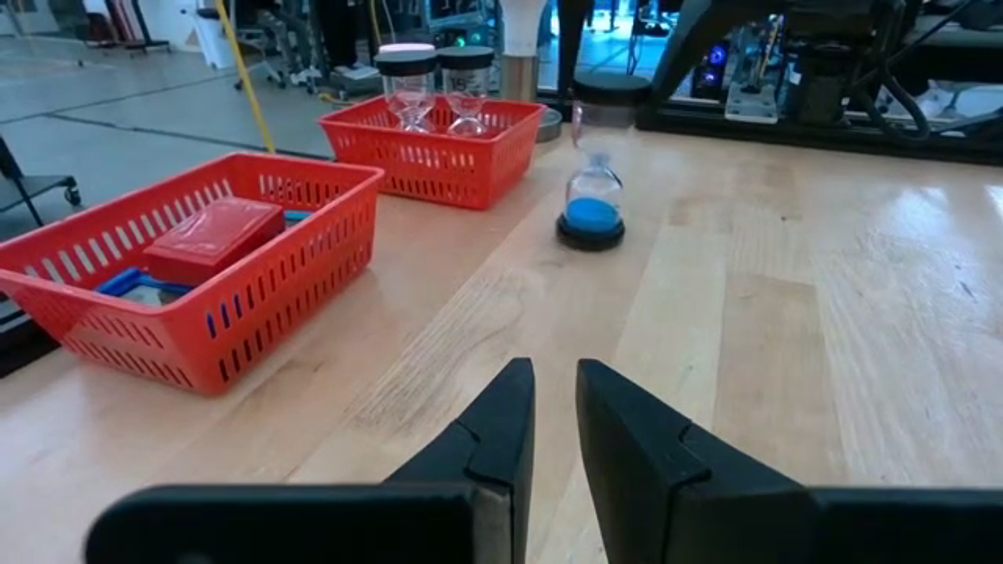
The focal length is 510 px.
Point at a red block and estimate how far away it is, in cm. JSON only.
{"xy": [235, 224], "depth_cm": 24.6}
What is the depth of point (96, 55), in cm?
506.2
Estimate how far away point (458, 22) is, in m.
4.062
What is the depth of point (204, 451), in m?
0.188
